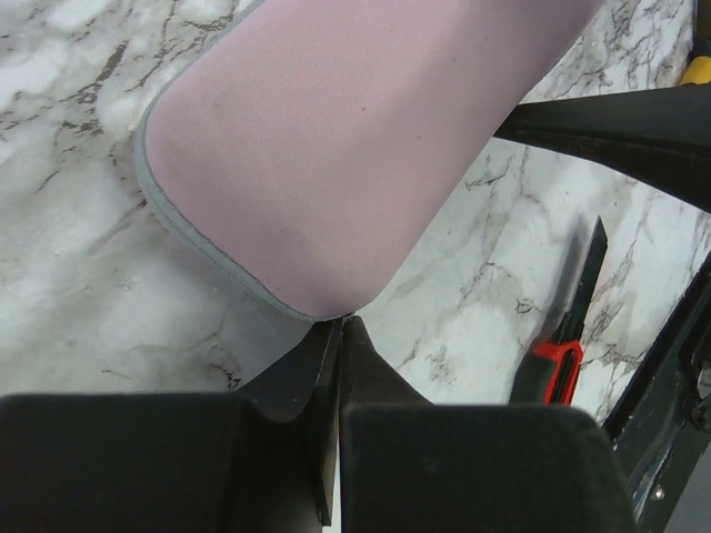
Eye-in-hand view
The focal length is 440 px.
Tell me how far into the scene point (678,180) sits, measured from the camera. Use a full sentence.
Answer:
The distance between the lens and point (678,180) is 11.0 centimetres.
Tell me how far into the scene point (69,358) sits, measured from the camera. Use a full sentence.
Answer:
The distance between the lens and point (69,358) is 12.0 centimetres.
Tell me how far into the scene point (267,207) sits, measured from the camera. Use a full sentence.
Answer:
The distance between the lens and point (267,207) is 9.9 centimetres.
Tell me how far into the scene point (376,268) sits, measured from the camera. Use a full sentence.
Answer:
The distance between the lens and point (376,268) is 11.4 centimetres.
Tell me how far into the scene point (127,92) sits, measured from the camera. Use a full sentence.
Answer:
The distance between the lens and point (127,92) is 12.1 centimetres.
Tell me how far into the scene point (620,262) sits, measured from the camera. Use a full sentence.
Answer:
The distance between the lens and point (620,262) is 27.3 centimetres.
